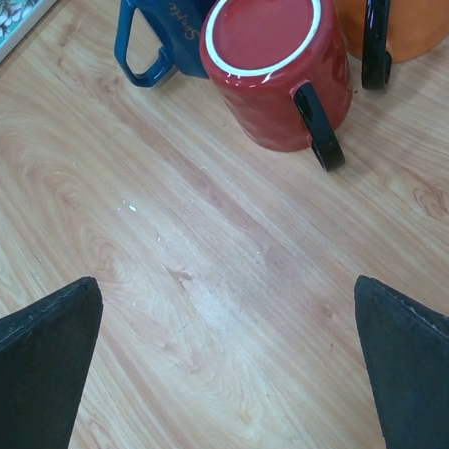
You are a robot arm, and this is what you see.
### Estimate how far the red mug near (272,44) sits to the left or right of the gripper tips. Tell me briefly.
Probably 3 cm to the right.

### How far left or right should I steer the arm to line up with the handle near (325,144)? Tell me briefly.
About 6 cm to the right, I think.

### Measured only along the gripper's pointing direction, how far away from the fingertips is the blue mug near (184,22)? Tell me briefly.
22 cm from the fingertips.

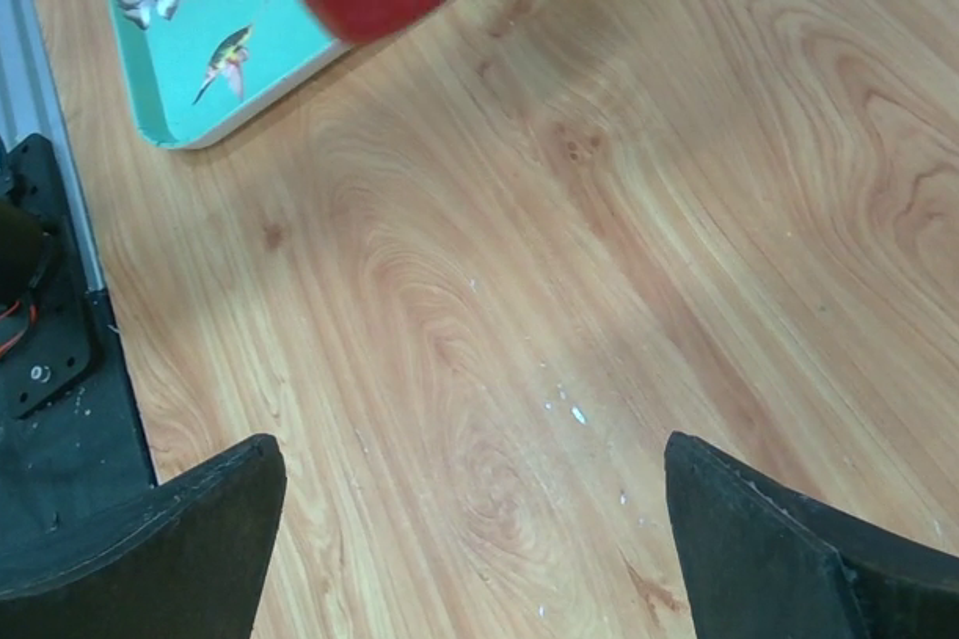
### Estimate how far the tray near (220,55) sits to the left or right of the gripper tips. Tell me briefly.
Probably 15 cm to the left.

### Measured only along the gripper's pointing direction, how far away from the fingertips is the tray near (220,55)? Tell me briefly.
33 cm from the fingertips.

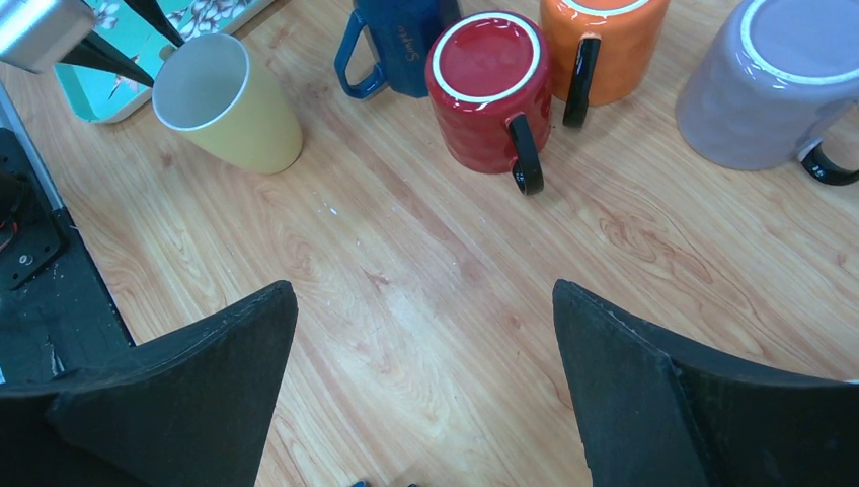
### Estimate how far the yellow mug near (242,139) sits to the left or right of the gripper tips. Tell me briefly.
Probably 13 cm to the left.

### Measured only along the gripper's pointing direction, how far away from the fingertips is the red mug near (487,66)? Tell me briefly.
18 cm from the fingertips.

